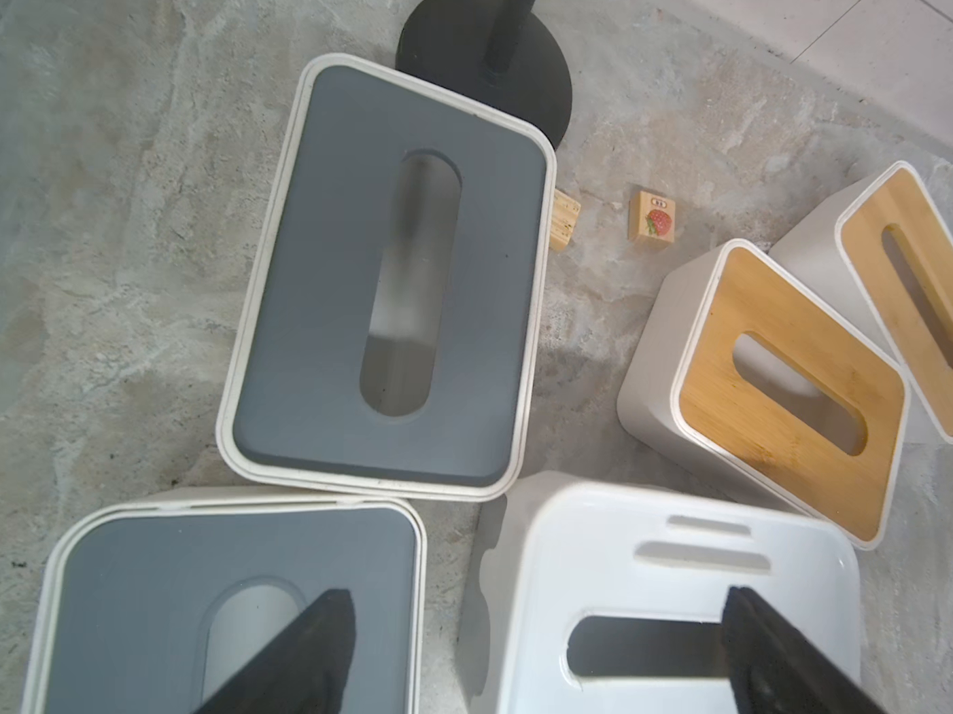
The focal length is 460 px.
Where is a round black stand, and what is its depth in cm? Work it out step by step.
Position in the image: (477, 47)
Edges: (403, 28), (548, 31)
Size in pixels = sqrt((548 - 403)^2 + (31 - 28)^2) = 145 px
Real size: about 9.1 cm
Depth = focal length * real size / size in pixels = 460 * 9.1 / 145 = 28.9 cm
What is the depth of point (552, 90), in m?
0.295
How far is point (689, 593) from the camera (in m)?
0.200
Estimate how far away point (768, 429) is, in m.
0.264
